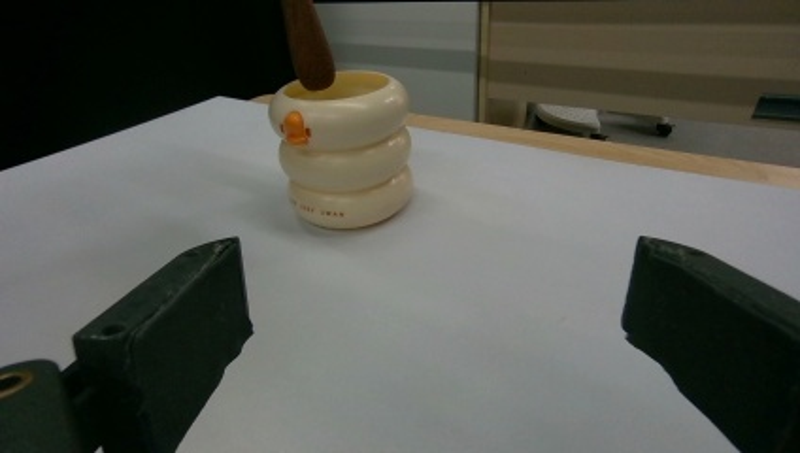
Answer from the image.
Prompt: With the gripper opened to 20 cm, will the cream ringed cup fit between the fingers?
Response: yes

Prompt: How far off is the cream ringed cup from whoever took this picture?
Response: That's 28.3 cm.

Prompt: How far apart, point to point, are the wooden hairbrush at (306, 42) and the cream ringed cup at (344, 153)?
Response: About 8.0 cm, straight-line.

